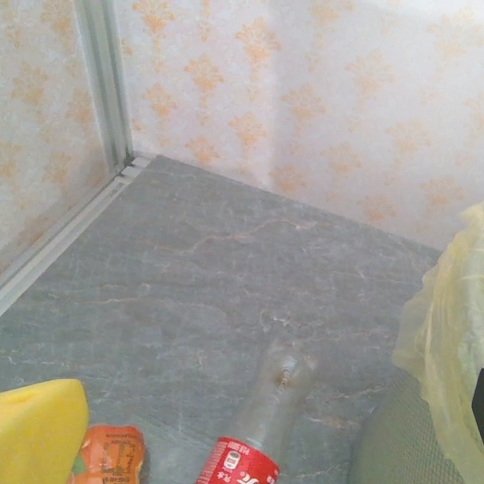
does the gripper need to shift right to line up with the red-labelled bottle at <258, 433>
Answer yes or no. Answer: no
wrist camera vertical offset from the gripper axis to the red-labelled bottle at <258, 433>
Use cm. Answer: 22.7 cm down
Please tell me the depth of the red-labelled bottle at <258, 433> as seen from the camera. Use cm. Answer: 34.4 cm
